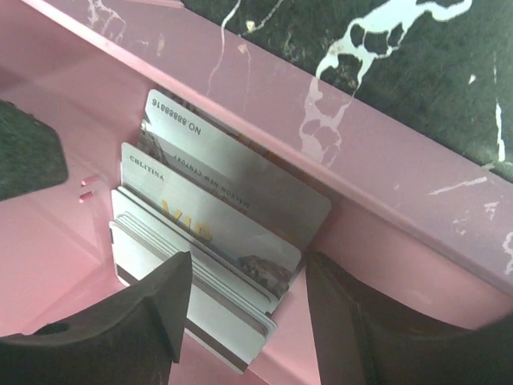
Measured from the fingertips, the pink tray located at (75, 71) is 85 millimetres away.
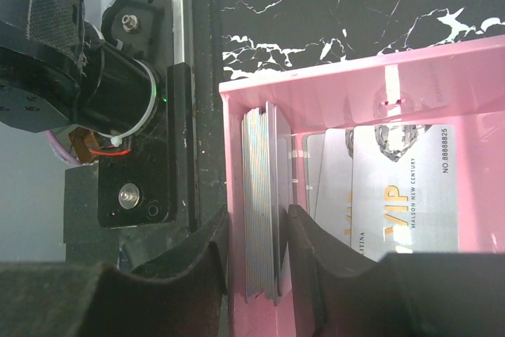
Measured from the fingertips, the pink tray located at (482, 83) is 116 millimetres away.
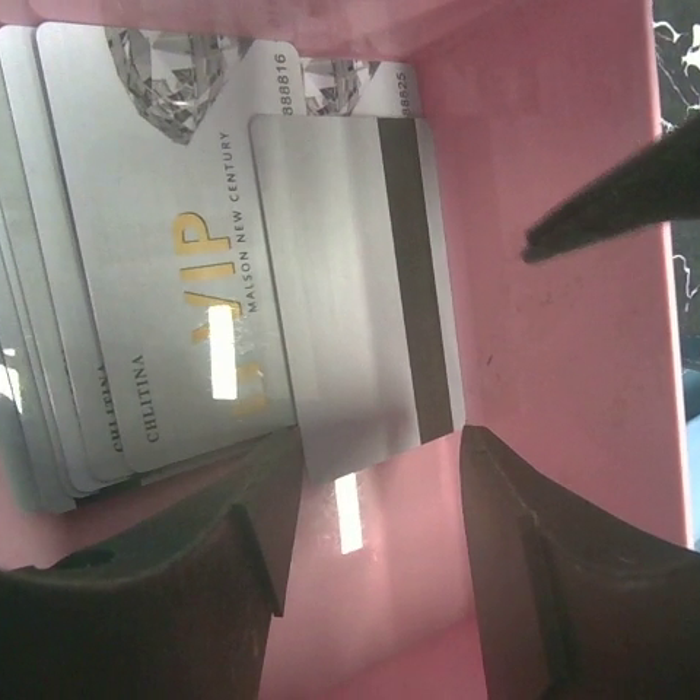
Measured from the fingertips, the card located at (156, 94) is 83 millimetres away.
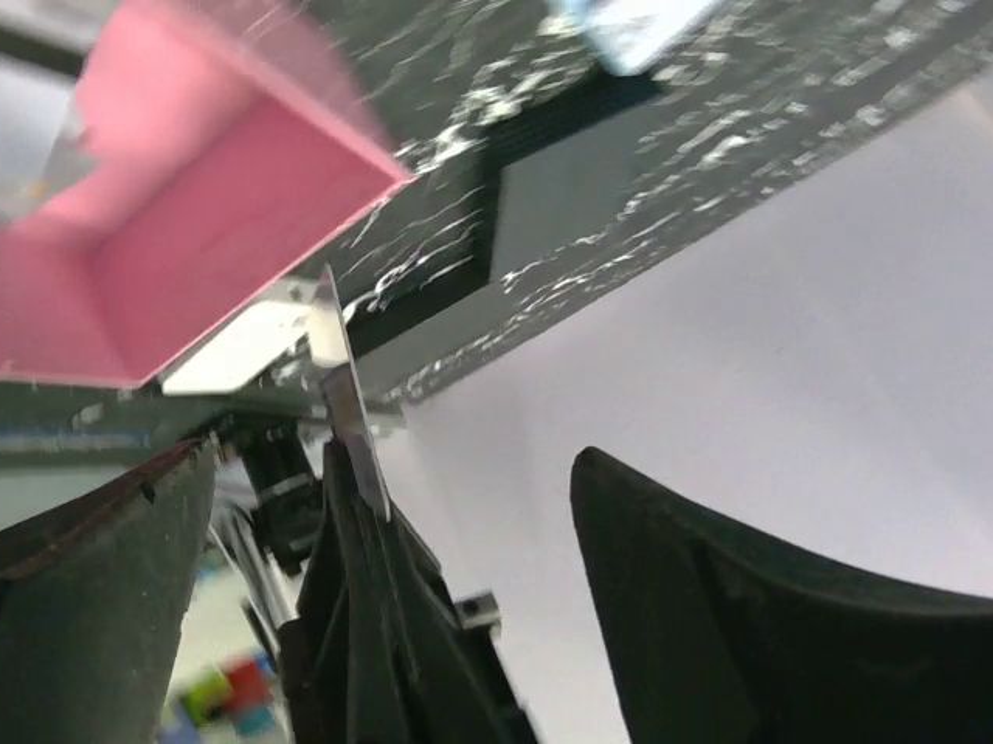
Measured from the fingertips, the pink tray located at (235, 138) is 178 millimetres away.
